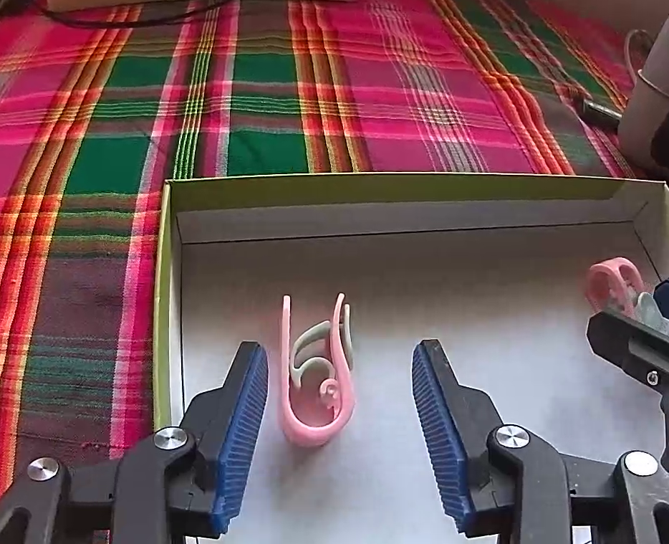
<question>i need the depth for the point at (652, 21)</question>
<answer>Approximately 42.5 cm</answer>
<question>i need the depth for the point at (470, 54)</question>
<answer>Approximately 28.9 cm</answer>
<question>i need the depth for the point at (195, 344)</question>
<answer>Approximately 14.5 cm</answer>
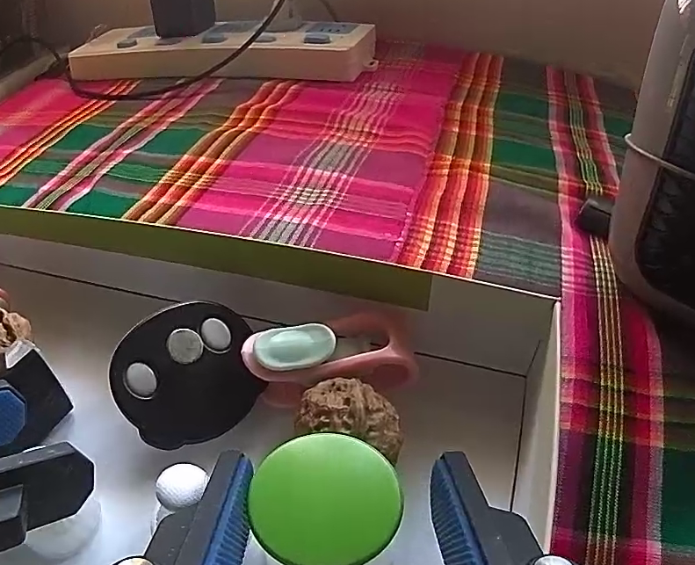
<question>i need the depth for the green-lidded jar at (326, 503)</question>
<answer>Approximately 10.3 cm</answer>
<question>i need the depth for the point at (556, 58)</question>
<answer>Approximately 41.4 cm</answer>
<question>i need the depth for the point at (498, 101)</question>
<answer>Approximately 34.7 cm</answer>
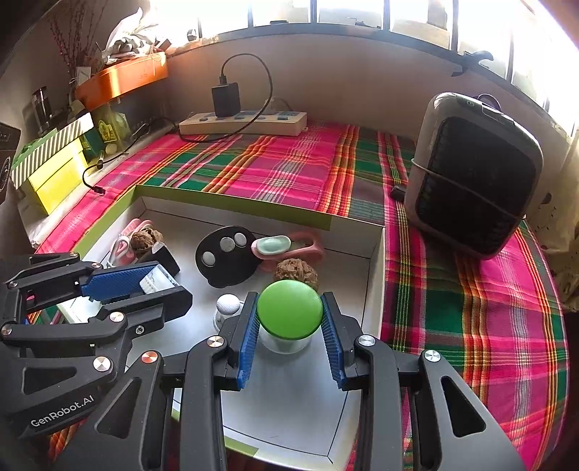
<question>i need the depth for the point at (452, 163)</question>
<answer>Approximately 12.8 cm</answer>
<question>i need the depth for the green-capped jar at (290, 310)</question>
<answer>Approximately 10.6 cm</answer>
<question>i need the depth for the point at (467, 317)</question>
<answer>Approximately 12.6 cm</answer>
